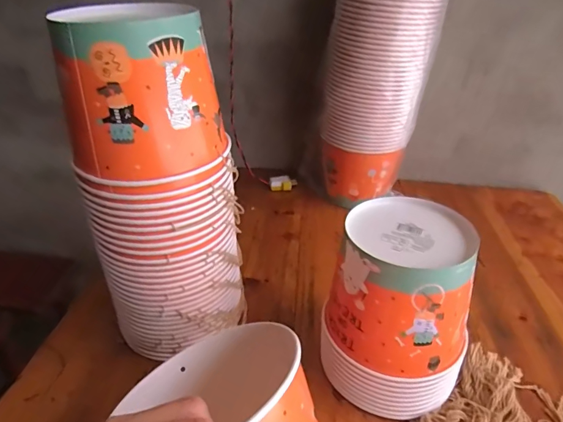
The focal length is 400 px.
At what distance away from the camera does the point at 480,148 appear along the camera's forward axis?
0.848 m

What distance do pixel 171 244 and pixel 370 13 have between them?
18.21 inches

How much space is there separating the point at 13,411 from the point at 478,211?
80.8 cm

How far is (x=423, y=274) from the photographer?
0.360 metres

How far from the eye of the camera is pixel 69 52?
327mm

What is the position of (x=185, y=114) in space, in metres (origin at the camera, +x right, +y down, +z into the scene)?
(-0.087, -0.088, 0.363)

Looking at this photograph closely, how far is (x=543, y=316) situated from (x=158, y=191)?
0.550 m

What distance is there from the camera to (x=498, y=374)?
47.5cm

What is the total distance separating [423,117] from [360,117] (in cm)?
22.2

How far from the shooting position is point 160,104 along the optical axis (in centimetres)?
34.6

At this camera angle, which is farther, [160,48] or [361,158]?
[361,158]

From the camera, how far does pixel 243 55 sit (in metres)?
0.780

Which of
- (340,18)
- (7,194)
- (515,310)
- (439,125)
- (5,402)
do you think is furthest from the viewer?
(7,194)

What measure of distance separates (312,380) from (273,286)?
167 millimetres

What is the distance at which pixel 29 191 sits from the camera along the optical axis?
115.3 centimetres

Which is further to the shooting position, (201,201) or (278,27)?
(278,27)

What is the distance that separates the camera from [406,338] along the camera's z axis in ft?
1.264

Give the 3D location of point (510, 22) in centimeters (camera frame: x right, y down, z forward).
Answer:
(42.7, -35.1, 74.0)

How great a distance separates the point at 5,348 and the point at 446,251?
86.3cm

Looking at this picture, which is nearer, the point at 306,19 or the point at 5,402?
the point at 5,402

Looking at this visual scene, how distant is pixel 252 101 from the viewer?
829 millimetres

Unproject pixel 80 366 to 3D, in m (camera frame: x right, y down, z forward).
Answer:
(-0.254, 0.196, 0.504)

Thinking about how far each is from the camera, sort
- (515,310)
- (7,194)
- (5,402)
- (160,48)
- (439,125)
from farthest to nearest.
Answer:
(7,194) → (439,125) → (515,310) → (5,402) → (160,48)
